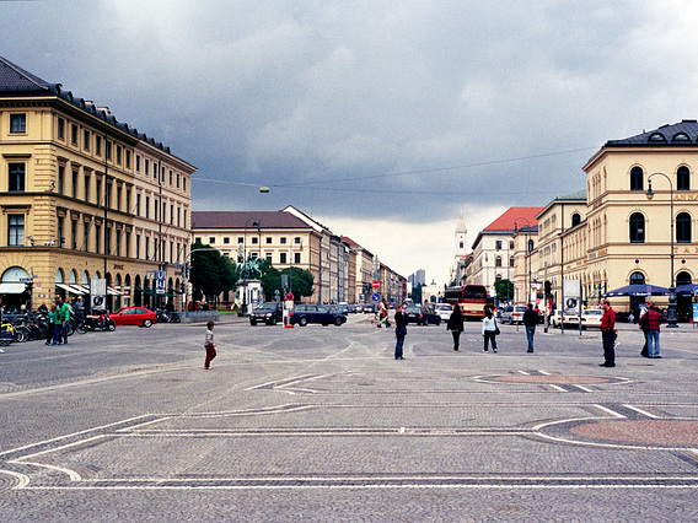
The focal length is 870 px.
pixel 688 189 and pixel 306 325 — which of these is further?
pixel 688 189

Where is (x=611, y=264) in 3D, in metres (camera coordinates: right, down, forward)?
(23.31, 0.27, 76.78)

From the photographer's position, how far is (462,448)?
373 inches

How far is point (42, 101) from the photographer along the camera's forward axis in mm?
62376

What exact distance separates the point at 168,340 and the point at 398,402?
26150 mm

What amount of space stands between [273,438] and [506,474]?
330cm

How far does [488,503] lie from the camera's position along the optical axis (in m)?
6.68

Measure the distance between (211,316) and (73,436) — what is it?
68617 mm

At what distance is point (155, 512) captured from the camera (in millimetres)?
6440

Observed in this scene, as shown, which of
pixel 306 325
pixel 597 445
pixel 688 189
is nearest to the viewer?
pixel 597 445

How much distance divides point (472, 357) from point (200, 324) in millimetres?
42258

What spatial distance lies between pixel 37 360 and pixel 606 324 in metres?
16.3

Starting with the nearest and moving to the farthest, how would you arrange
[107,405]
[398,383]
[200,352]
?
1. [107,405]
2. [398,383]
3. [200,352]

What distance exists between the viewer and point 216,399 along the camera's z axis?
14.8 m

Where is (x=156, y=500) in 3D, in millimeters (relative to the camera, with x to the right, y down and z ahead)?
(-1525, 1895, 6866)

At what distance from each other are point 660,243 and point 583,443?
232 ft

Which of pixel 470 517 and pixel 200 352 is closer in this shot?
pixel 470 517

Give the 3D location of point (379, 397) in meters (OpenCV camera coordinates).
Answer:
(0.53, 2.37, 15.08)

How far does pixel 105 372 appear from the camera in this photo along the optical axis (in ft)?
68.8

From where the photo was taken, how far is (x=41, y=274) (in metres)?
62.4

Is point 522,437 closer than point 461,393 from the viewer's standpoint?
Yes

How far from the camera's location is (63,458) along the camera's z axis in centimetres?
889

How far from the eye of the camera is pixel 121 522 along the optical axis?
6.14m
